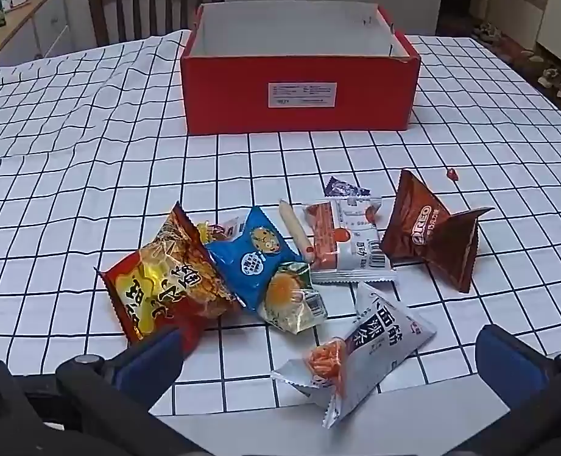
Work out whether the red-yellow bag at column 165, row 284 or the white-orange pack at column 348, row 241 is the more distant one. The white-orange pack.
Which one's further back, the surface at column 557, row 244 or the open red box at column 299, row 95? The open red box at column 299, row 95.
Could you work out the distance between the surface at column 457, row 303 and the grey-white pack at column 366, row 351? 11.8 centimeters.
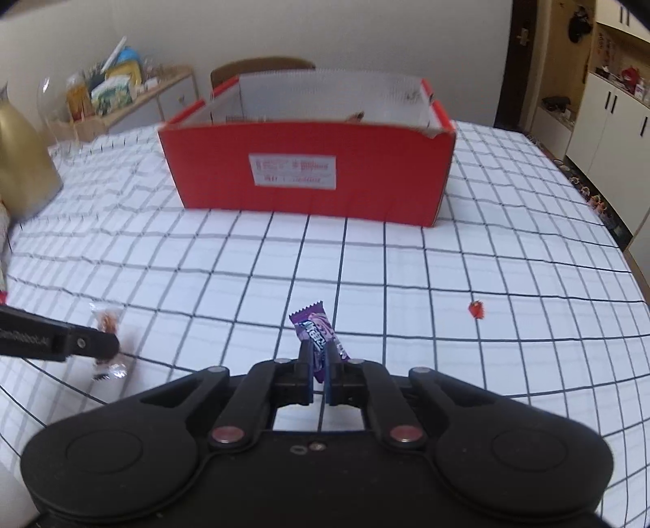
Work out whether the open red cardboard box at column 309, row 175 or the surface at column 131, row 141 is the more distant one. The surface at column 131, row 141.
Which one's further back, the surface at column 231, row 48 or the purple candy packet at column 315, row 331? The surface at column 231, row 48.
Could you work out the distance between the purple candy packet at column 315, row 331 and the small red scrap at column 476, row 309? 14.3 centimeters.
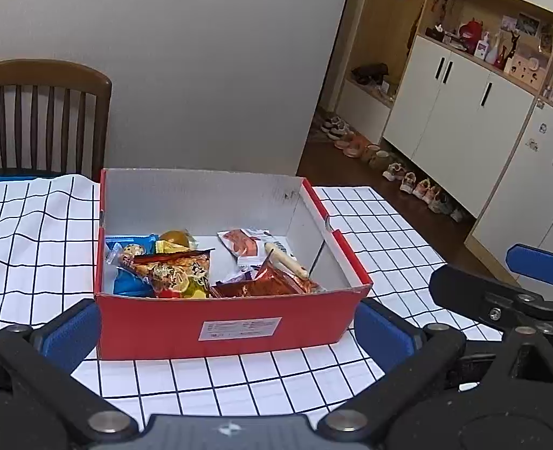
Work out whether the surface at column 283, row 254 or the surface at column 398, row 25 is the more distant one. The surface at column 398, row 25.
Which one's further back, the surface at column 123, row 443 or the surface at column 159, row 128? The surface at column 159, row 128.
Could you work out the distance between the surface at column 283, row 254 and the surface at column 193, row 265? 11.4 centimeters.
